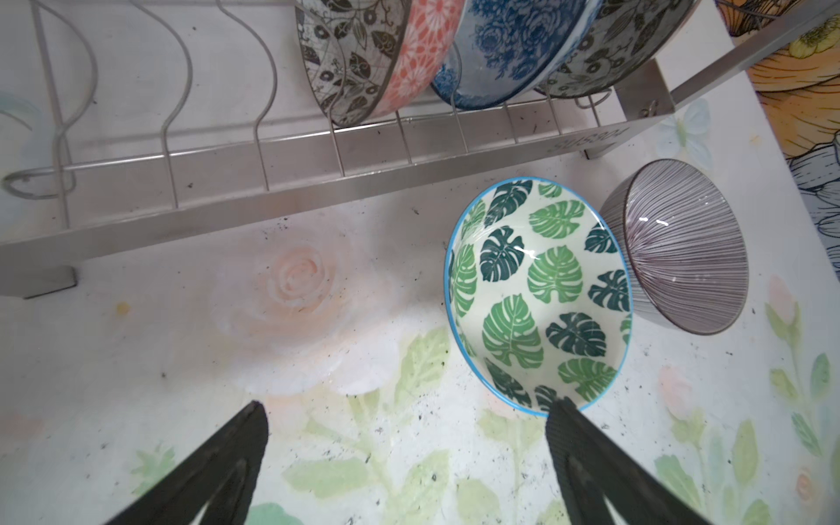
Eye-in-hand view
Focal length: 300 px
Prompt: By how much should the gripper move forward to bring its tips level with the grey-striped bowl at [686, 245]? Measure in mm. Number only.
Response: 145

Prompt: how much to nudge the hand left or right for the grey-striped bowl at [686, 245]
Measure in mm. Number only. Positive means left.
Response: -220

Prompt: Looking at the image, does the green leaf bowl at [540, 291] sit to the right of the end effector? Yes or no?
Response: Yes.

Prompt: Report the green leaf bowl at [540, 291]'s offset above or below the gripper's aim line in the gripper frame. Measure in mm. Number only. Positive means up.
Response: -30

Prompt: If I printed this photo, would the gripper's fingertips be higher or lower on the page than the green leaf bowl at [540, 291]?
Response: Lower.

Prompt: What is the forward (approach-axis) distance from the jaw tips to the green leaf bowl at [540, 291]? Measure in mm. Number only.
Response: 115

